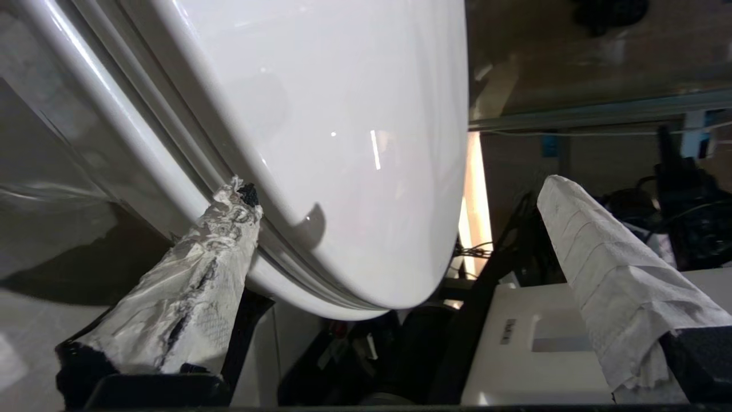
Camera distance of the spot at x=50, y=232?
[A] 5.6 inches
[B] 8.2 inches
[C] 17.8 inches
[D] 12.1 inches
C
Camera distance of the spot at x=380, y=86?
[A] 10.1 inches
[B] 14.9 inches
[C] 22.1 inches
[D] 6.8 inches
A
Camera distance of the spot at x=636, y=293?
[A] 1.1 inches
[B] 1.9 inches
[C] 3.1 inches
C
Camera distance of the spot at x=412, y=92?
[A] 17.3 inches
[B] 11.7 inches
B
Camera distance of the spot at x=73, y=307?
[A] 17.9 inches
[B] 38.5 inches
A
